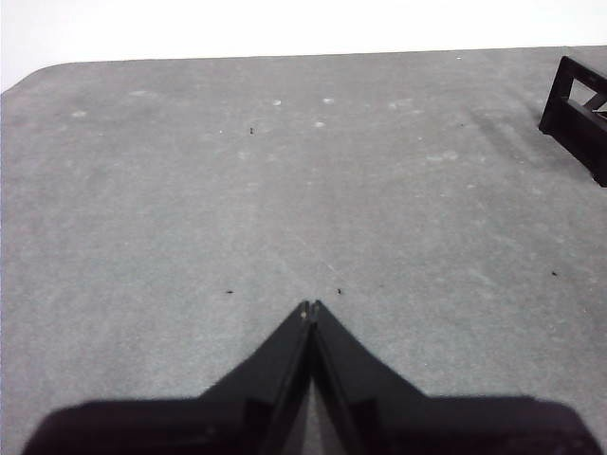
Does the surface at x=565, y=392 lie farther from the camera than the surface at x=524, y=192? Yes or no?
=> no
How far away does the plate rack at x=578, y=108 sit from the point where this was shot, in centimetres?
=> 41.9 cm
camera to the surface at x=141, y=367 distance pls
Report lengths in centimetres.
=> 24.3 cm
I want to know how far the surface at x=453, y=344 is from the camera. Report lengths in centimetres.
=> 25.3 cm
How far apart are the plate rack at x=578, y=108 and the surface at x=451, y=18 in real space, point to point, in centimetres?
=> 35.6 cm
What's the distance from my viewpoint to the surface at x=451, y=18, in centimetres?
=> 69.6 cm
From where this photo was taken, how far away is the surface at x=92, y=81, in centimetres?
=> 62.2 cm
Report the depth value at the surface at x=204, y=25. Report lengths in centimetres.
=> 67.7 cm
